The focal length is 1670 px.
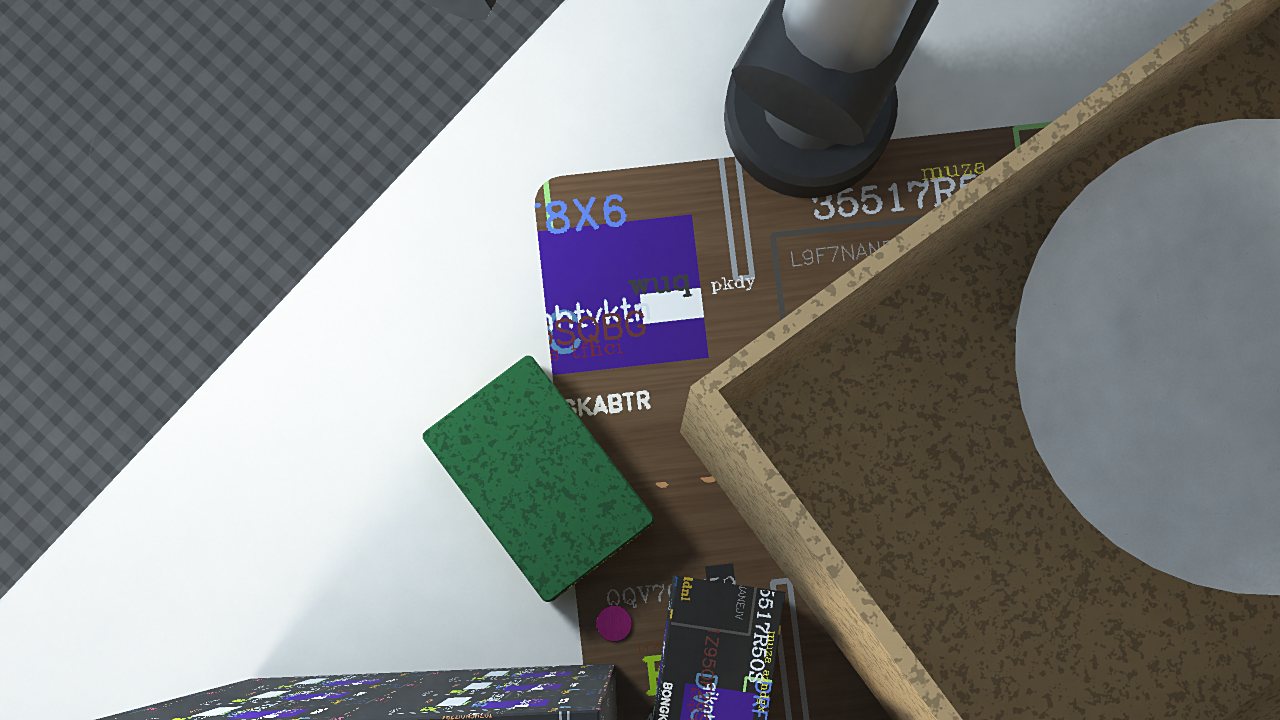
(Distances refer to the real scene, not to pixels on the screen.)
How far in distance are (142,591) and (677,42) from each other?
418mm

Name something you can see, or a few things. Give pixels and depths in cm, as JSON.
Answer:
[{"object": "coin", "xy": [614, 623], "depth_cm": 88.7}]

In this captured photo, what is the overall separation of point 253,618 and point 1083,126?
0.495 metres

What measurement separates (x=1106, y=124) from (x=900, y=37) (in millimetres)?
125

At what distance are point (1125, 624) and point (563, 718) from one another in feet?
1.367

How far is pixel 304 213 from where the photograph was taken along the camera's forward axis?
1.697m

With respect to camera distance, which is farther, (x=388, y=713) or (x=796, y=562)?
(x=796, y=562)

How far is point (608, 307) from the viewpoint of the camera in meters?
0.911

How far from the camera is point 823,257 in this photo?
0.914 m

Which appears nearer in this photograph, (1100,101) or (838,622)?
(1100,101)

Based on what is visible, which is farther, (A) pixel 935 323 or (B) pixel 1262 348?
(A) pixel 935 323

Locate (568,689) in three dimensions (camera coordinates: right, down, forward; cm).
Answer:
(-3.0, 13.7, 69.4)

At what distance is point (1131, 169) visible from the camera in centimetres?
82.1

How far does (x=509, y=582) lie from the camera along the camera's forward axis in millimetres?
892

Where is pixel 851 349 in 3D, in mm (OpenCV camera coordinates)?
(115, -6, 904)

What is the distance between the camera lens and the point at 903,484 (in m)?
0.895

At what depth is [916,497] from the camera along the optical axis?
0.894 metres

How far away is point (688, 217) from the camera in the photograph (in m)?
0.917
